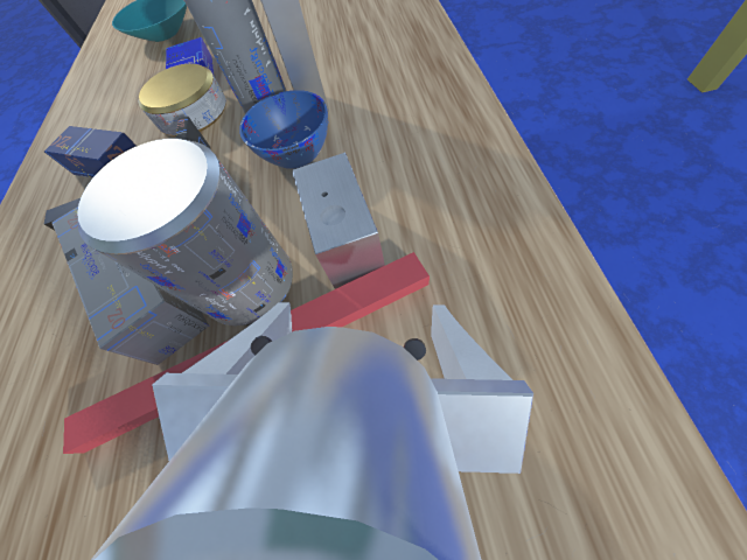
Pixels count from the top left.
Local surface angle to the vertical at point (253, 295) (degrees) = 0
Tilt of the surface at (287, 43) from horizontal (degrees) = 90
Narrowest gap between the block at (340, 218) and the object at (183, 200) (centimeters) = 2.7
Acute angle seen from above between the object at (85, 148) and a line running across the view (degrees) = 17
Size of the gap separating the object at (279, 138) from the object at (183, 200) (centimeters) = 7.2
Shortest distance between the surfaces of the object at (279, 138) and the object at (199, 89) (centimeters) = 7.7
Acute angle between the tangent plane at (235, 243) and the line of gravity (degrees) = 0
